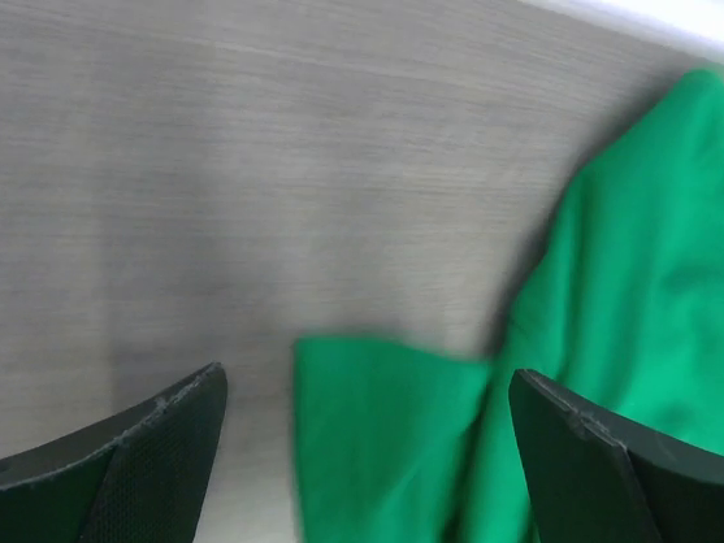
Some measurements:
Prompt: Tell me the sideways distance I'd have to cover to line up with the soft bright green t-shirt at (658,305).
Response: Right 12.1 centimeters

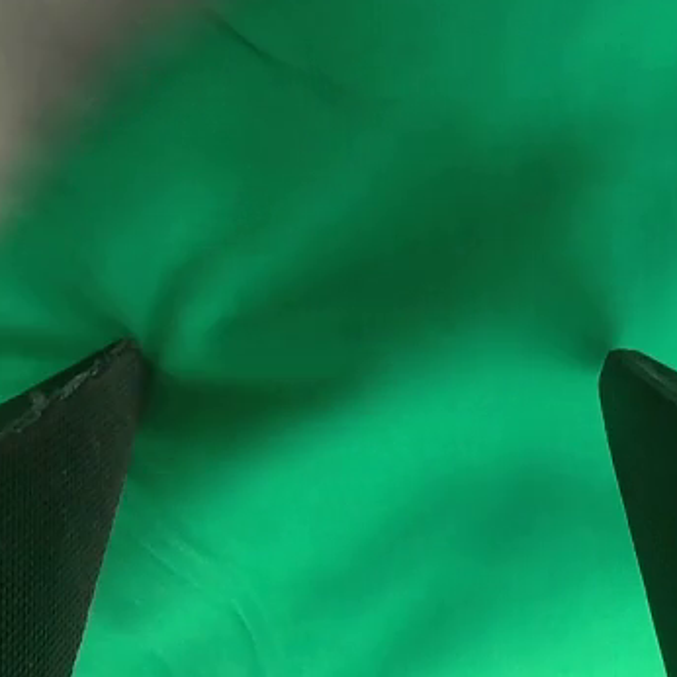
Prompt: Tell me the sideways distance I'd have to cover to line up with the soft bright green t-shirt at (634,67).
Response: Right 4.9 centimeters

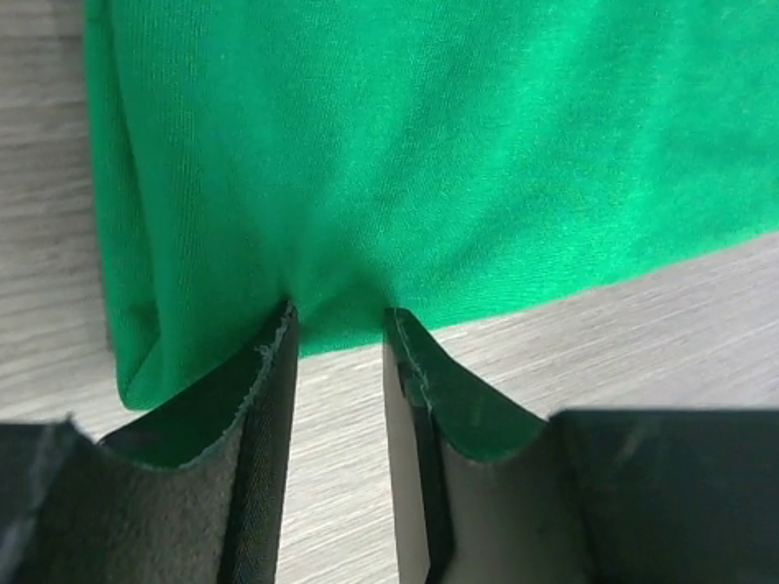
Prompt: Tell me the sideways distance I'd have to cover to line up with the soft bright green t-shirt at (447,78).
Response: Right 2.4 centimeters

